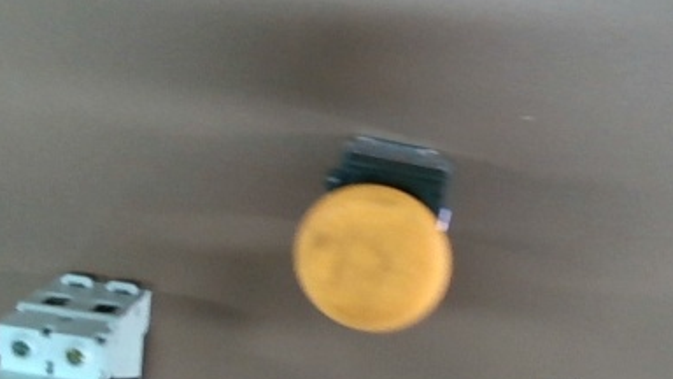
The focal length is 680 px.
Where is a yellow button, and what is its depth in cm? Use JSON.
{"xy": [372, 251], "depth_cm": 16.9}
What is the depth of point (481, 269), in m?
0.254
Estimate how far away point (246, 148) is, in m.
0.243
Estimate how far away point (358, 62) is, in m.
0.235
